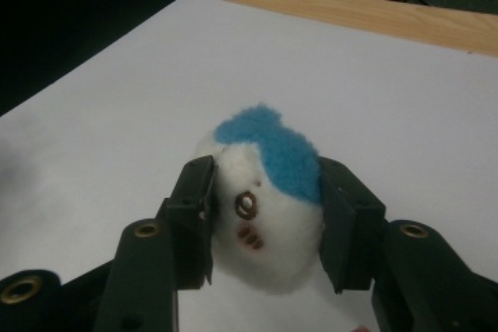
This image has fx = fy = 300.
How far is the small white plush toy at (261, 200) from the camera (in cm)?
9.4
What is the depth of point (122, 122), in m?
0.315
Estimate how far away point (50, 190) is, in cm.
27.8
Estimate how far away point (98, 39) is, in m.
0.521
